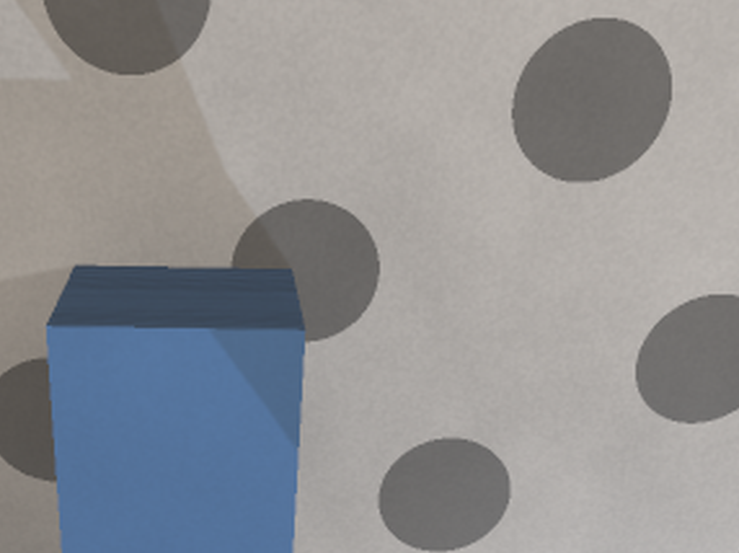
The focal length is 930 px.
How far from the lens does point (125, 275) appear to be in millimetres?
119

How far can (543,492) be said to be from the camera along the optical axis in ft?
0.47

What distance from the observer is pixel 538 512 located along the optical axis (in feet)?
0.47

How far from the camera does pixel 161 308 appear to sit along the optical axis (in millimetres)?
108

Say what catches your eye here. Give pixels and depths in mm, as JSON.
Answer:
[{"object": "block", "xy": [176, 438], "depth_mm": 107}]

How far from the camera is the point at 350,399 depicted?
133mm

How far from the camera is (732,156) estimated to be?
13.0cm

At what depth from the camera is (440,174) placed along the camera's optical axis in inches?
4.92

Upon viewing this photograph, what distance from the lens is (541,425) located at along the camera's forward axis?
0.14 metres

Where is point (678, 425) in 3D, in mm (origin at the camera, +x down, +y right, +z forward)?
(22, 45, 142)

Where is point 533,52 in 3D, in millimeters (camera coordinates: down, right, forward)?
(-27, 20, 122)
